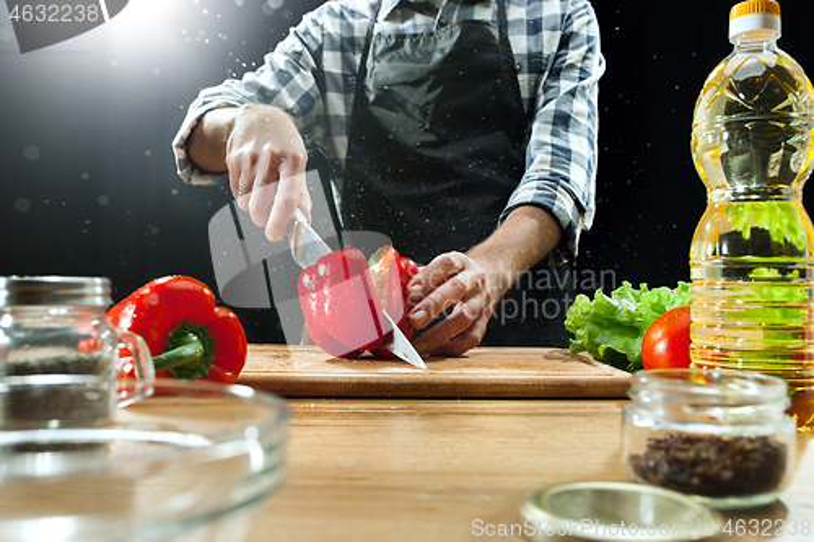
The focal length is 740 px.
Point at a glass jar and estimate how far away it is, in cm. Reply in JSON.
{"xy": [710, 435], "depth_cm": 35.3}
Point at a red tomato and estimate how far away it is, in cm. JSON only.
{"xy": [668, 340], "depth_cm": 59.1}
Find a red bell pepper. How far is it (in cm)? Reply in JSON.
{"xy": [183, 331], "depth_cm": 58.4}
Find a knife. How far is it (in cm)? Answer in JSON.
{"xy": [315, 253], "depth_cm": 78.9}
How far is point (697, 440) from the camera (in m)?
0.355
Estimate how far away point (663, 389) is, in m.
0.360
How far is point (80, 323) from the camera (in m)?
0.408
